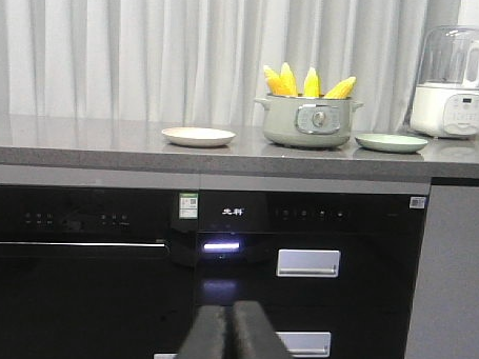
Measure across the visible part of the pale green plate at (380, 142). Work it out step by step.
Actual size ≈ 17.7 cm
Opposite edges: (356, 141), (425, 145)
Size in the image = √((425 − 356)² + (145 − 141)²) = 69 px
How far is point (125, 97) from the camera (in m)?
1.84
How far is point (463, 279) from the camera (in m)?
1.38
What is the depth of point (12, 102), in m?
1.81
